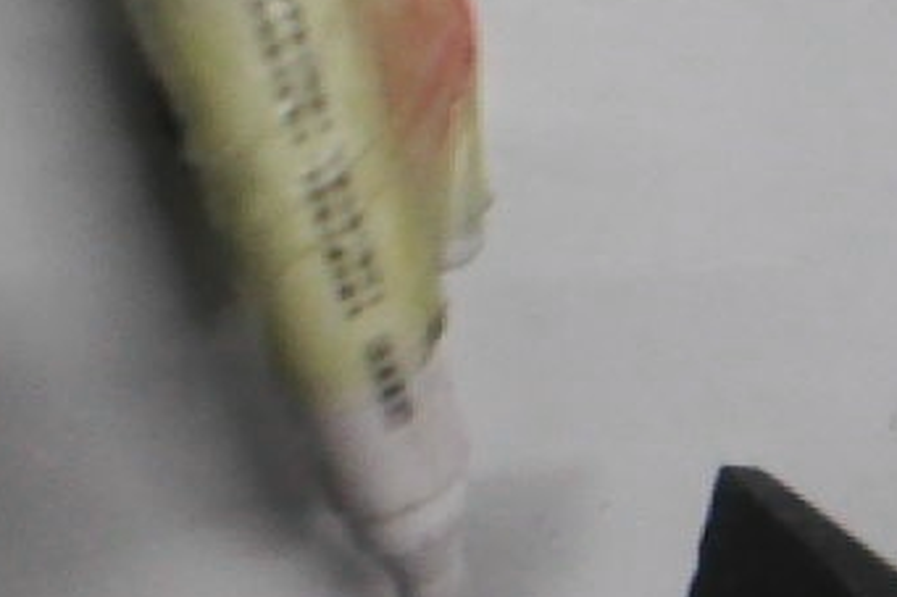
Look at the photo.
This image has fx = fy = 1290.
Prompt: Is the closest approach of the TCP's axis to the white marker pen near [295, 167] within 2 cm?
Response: no

